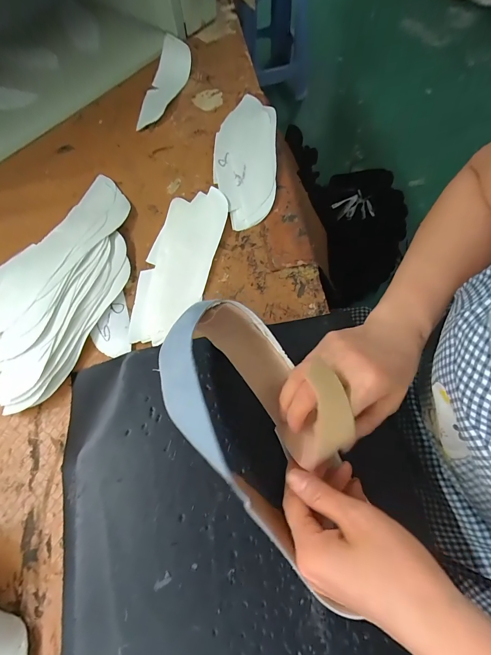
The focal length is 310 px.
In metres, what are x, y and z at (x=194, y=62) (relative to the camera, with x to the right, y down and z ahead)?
(-0.093, -0.485, 0.569)

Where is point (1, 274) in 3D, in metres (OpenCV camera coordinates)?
(-0.289, -0.062, 0.367)

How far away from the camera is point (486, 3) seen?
142.8 cm

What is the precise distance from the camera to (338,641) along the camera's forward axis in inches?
9.58

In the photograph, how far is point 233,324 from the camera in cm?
31.6

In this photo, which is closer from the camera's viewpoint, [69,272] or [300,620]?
[300,620]

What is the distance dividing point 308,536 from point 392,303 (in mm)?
222

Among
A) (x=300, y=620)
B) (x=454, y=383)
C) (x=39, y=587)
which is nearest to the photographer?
(x=454, y=383)

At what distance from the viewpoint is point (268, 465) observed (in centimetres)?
29.1

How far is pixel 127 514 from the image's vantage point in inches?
11.02

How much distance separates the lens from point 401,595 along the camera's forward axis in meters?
0.17

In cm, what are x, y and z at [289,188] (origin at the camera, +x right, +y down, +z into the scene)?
(6.2, -19.5, 43.4)

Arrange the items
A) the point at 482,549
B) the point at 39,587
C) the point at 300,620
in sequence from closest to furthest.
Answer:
1. the point at 300,620
2. the point at 39,587
3. the point at 482,549

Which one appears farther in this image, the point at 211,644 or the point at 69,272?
the point at 69,272

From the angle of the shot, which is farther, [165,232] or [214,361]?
[165,232]

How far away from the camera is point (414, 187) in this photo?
4.186ft

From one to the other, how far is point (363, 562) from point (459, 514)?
204 mm

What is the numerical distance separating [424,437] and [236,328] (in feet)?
0.81

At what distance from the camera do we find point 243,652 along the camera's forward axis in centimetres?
24.2

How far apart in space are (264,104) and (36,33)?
475mm

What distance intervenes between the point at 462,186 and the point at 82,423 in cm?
46.0

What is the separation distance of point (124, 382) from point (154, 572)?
0.562ft

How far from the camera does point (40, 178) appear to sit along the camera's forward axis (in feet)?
1.50
